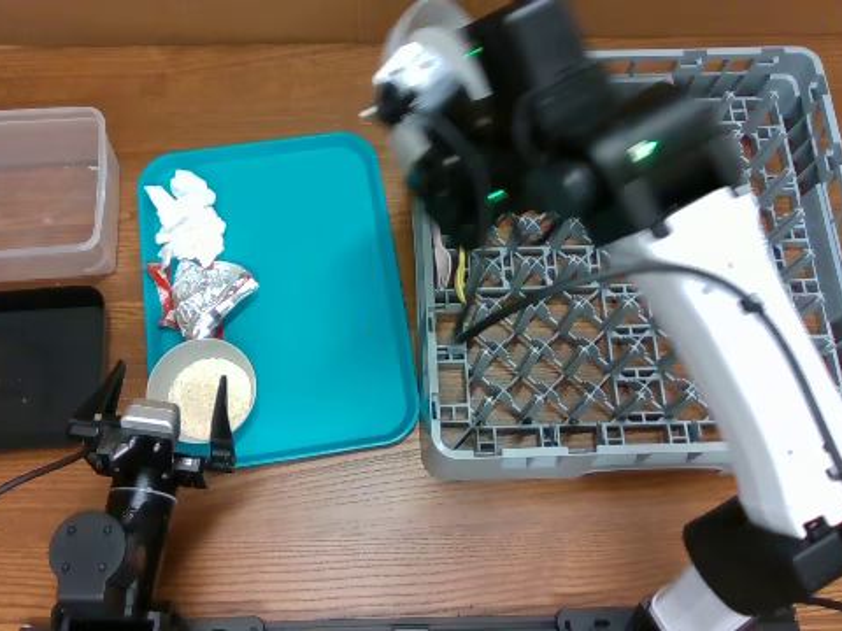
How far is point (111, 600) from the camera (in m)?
0.588
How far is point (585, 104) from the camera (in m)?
0.449
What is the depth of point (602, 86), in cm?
45.0
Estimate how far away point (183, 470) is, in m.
0.685
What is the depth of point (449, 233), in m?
0.558
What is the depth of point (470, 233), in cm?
56.7
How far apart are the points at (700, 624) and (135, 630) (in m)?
0.439
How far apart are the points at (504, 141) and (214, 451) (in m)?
0.379
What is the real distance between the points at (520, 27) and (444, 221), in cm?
15.7
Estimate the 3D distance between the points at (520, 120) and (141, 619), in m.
0.479
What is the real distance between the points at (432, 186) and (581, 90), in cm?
13.3
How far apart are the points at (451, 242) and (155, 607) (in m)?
0.414
